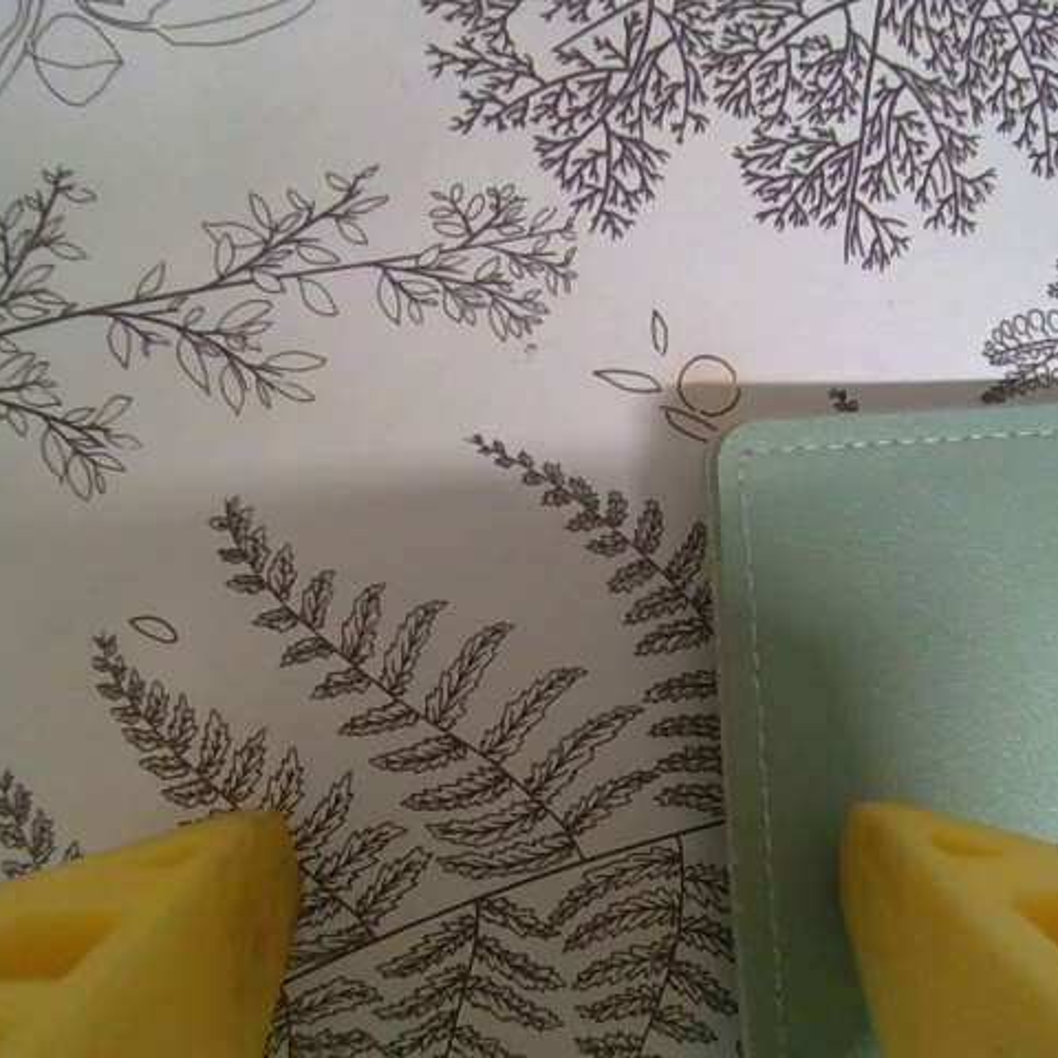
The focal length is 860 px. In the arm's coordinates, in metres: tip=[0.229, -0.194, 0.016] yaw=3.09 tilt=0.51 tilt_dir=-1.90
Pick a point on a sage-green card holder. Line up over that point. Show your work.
Sage-green card holder: at (953, 605)
Spot straight below the gripper: (561, 831)
Offset right in the image ≈ 0.044 m
Offset up in the image ≈ 0.024 m
Image right, in the arm's axes = (cos(yaw), sin(yaw)) = (cos(3.09), sin(3.09)) = (-0.999, 0.052)
Image up, in the arm's axes = (-sin(yaw), cos(yaw)) = (-0.052, -0.999)
Move = offset right × image right + offset up × image up = 0.044 × (-0.999, 0.052) + 0.024 × (-0.052, -0.999) = (-0.045, -0.022) m
Target = tip + move = (0.229, -0.194) + (-0.045, -0.022) = (0.184, -0.216) m
Length of the move = √((-0.045)² + (-0.022)²) = 0.050 m
Lined up before the move (within 0.02 m)? 0.050 ≥ 0.02, so no
